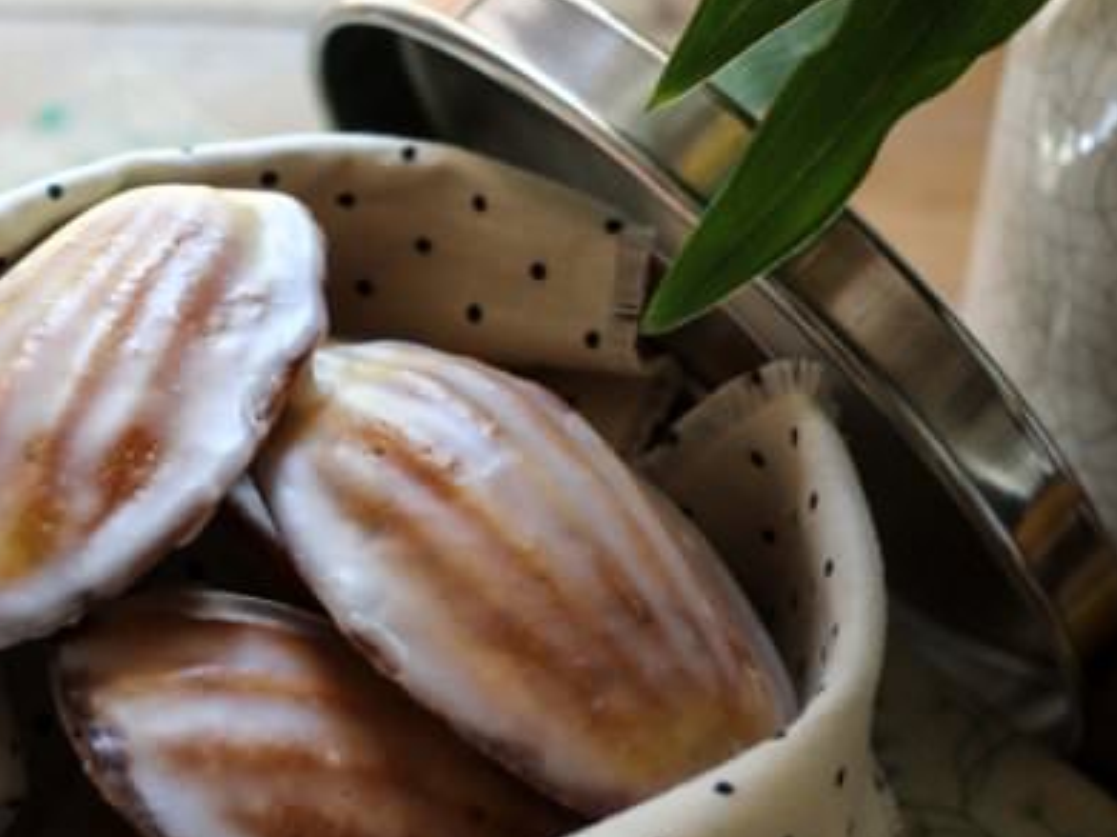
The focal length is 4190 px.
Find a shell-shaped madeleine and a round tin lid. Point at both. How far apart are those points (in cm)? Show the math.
Shell-shaped madeleine: pixel (515, 572), depth ≈ 53.9 cm
Round tin lid: pixel (827, 304), depth ≈ 58.3 cm
Gap in the image plane ≈ 5.5 cm
Depth gap = 58.3 − 53.9 = 4.4 cm
Distance = √(gap in the image plane² + depth gap²) = √(5.5² + 4.4²) = 7.0 cm
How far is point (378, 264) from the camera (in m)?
0.621
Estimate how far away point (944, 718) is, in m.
0.661
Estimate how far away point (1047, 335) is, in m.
0.629
